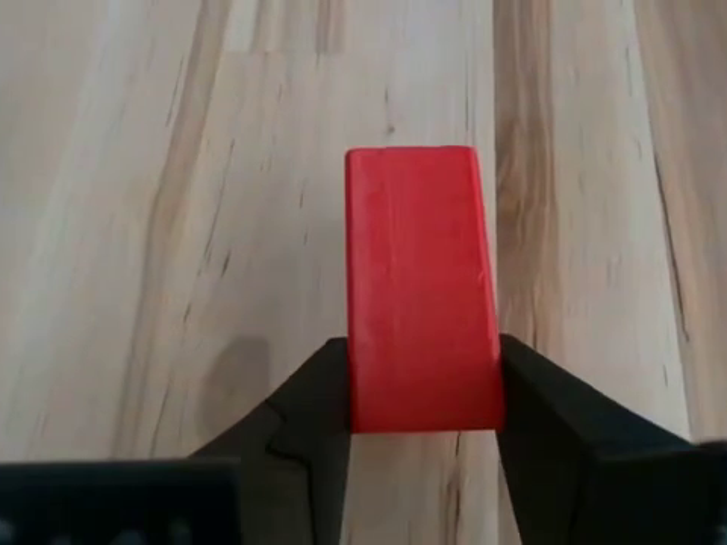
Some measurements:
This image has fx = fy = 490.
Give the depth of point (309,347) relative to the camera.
Approximately 12.8 centimetres.

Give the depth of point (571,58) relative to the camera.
Approximately 15.0 centimetres.

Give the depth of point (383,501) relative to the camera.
Approximately 11.4 centimetres.

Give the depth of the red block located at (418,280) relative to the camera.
Approximately 9.8 centimetres.

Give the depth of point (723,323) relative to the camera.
Approximately 12.0 centimetres.

